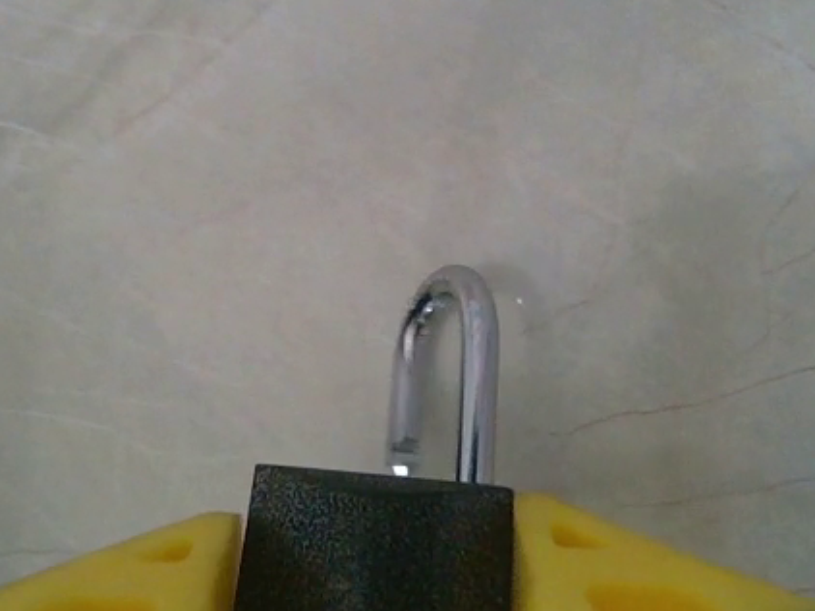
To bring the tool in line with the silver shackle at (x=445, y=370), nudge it right.
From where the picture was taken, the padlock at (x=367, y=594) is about 77 millimetres away.
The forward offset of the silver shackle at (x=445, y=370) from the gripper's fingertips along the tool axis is 32 millimetres.
